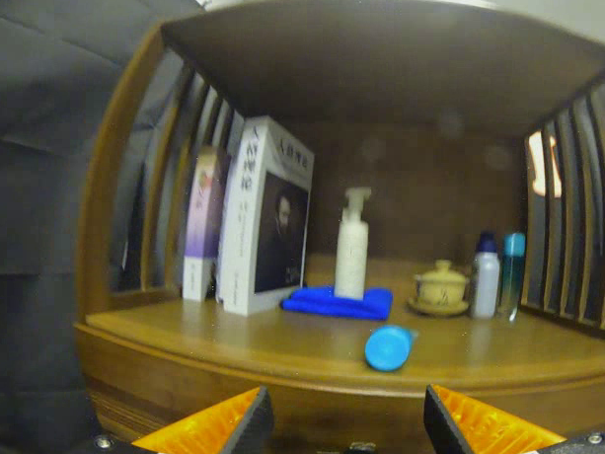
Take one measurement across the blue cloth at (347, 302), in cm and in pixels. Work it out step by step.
Physical span ≈ 12.9 cm
Opposite edges: (284, 300), (391, 304)
Span in the image = √((391 - 284)² + (304 - 300)²) = 107 px
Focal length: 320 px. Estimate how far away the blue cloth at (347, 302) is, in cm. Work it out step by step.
Depth = focal length × physical span / span in the image = 320 × 12.9 / 107 = 38.6 cm
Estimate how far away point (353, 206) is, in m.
0.444
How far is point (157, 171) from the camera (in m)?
0.305
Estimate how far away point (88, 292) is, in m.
0.215
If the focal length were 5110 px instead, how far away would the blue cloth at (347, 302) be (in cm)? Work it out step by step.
Depth = focal length × physical span / span in the image = 5110 × 12.9 / 107 = 616.1 cm
